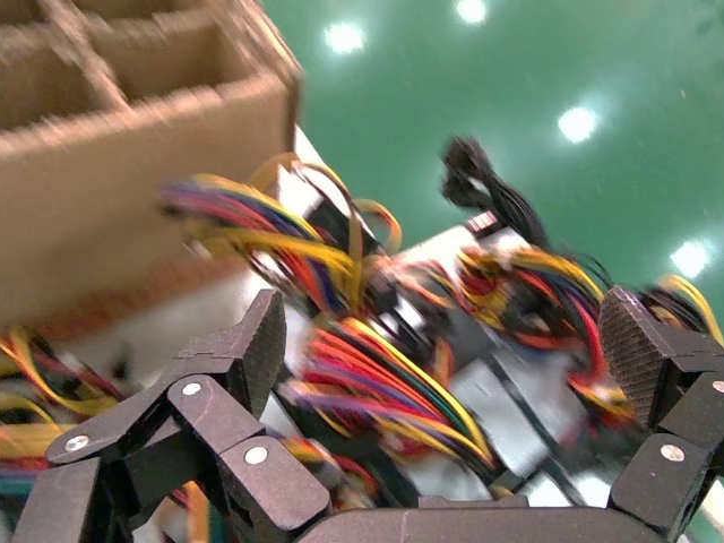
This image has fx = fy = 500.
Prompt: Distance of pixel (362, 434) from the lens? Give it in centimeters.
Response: 24.7 cm

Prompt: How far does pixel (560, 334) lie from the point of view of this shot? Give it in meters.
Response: 0.309 m

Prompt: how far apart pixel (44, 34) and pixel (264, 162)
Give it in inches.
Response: 5.7 in

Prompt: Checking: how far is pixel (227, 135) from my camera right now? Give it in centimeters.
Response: 33.4 cm

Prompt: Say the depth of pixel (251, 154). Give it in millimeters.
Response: 362 mm

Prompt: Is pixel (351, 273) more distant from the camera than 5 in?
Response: yes

